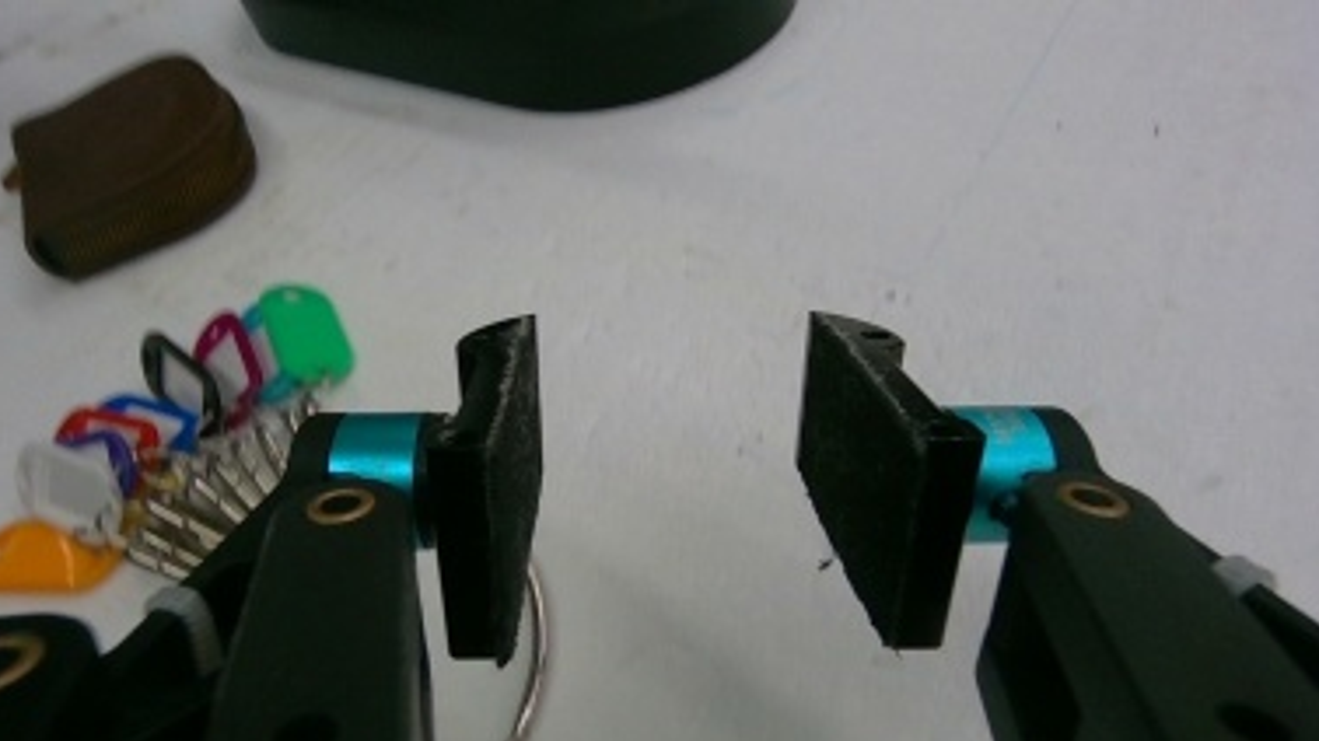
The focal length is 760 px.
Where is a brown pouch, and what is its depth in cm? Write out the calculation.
Position in the image: (134, 162)
Edge pixels: (27, 215), (241, 112)
Size in pixels = √((241 - 27)² + (215 - 112)²) = 237 px
Physical size ≈ 8.3 cm
Depth = focal length × physical size / size in pixels = 760 × 8.3 / 237 = 26.6 cm
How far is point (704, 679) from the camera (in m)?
0.154
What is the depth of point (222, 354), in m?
0.238
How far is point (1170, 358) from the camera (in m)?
0.177
